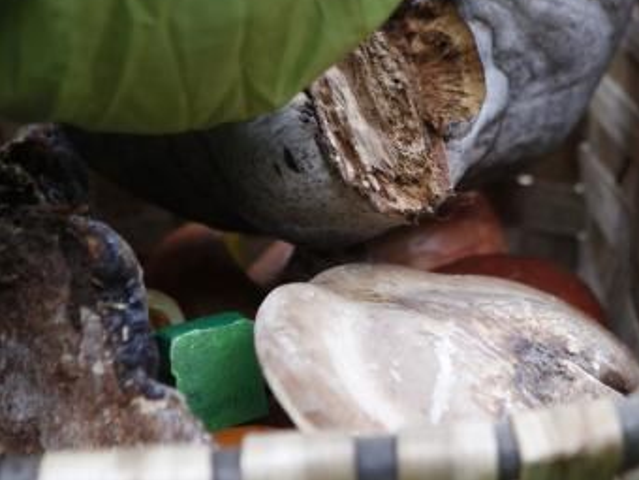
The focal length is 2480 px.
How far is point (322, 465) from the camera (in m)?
0.656
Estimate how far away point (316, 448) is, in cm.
65.8
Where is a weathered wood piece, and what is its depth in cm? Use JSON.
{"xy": [410, 93], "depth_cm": 86.5}
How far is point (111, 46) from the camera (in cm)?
68.6
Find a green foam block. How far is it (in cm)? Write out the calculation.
Position in the image: (215, 368)
Edge pixels: (187, 322), (249, 420)
Apparent size = √((249 − 187)² + (420 − 322)²) = 116 px
Actual size ≈ 3.6 cm
Distance from the camera = focal length × actual size / apparent size = 2480 × 3.6 / 116 = 77.0 cm
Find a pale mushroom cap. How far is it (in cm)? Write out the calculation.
Position in the image: (429, 351)
Edge pixels: (256, 343), (636, 362)
Apparent size = √((636 − 256)² + (362 − 343)²) = 380 px
Actual size ≈ 11.7 cm
Distance from the camera = focal length × actual size / apparent size = 2480 × 11.7 / 380 = 76.4 cm
